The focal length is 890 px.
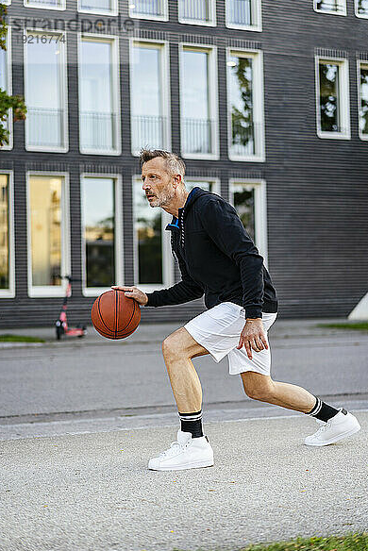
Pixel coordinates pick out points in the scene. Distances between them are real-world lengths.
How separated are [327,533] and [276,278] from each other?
2109 centimetres

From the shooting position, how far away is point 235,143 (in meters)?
24.7

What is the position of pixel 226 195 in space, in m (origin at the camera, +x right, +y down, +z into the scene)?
(1.17, -2.18, 24.41)

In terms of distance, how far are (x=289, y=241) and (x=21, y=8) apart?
10184mm

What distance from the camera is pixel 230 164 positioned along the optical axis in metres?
24.5

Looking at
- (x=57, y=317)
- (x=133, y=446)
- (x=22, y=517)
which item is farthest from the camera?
(x=57, y=317)

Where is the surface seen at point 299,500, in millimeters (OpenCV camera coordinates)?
(575, 1119, 4434)

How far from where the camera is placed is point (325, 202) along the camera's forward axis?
25652mm

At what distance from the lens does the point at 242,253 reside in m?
4.98

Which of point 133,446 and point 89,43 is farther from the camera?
point 89,43

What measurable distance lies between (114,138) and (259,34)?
4770 mm

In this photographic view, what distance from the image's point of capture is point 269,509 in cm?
428

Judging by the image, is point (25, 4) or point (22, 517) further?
point (25, 4)

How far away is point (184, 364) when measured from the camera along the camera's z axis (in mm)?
5155

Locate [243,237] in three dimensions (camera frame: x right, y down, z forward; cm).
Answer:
(34, -21, 500)

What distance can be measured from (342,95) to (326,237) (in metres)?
5.19

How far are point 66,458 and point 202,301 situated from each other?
18709 mm

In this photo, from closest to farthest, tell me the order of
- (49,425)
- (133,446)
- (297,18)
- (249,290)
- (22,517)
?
(22,517), (249,290), (133,446), (49,425), (297,18)

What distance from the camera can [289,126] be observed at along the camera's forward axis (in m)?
25.0

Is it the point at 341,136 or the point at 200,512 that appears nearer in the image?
the point at 200,512

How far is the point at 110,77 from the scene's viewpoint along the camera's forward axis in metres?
23.5

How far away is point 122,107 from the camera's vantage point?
23.5 meters

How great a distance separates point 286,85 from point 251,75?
3.67 ft
